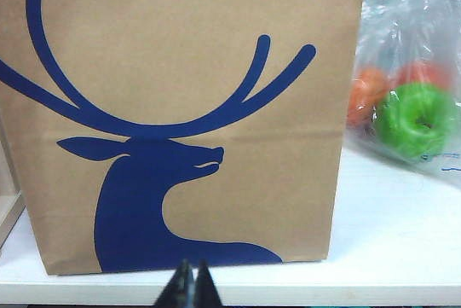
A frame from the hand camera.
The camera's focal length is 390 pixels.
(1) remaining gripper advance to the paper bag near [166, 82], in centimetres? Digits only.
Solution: 13.9
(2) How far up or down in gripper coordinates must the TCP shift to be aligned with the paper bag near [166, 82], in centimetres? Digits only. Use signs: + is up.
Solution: -2.0
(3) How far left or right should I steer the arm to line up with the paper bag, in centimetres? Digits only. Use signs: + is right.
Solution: -3.1
